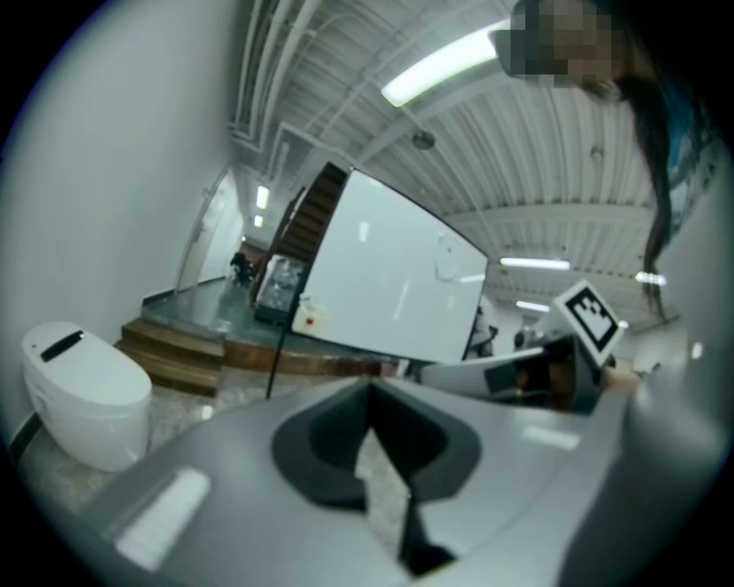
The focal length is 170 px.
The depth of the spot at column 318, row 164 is 2.12 m.
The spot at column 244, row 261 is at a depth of 5.19 m.
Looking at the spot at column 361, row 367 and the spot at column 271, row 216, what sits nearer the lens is the spot at column 361, row 367.
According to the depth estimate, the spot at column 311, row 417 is 0.06 m from the camera.
